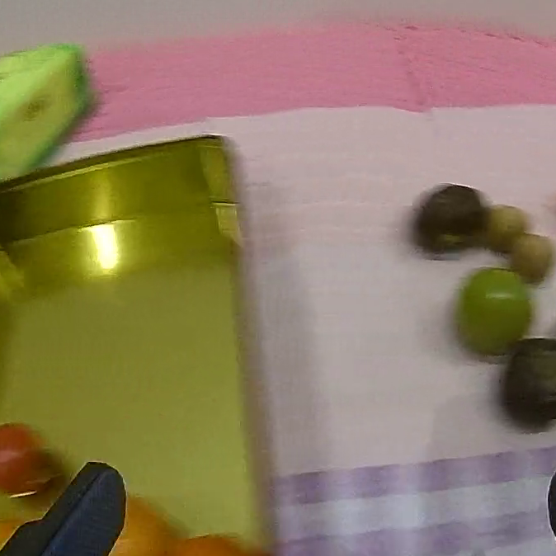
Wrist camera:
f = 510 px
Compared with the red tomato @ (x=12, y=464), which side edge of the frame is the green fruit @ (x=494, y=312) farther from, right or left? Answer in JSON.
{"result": "left"}

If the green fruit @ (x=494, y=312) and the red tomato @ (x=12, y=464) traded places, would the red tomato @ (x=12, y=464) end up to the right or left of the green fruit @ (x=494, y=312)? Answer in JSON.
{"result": "right"}

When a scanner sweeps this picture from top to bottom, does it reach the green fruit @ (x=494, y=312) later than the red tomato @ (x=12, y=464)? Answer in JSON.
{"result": "no"}

